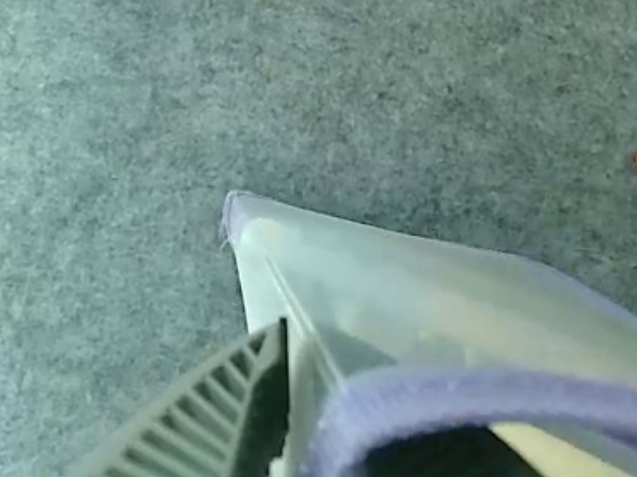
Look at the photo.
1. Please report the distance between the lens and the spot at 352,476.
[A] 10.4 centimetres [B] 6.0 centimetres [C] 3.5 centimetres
A
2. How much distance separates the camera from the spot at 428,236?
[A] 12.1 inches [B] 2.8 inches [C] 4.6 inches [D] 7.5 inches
A
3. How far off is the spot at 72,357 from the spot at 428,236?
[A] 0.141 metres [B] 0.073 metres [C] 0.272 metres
A
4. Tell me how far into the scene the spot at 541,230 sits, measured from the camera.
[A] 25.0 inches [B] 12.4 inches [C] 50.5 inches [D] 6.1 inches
B
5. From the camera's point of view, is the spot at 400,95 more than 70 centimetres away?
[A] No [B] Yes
A
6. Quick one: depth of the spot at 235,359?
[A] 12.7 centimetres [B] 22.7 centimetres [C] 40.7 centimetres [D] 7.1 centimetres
A
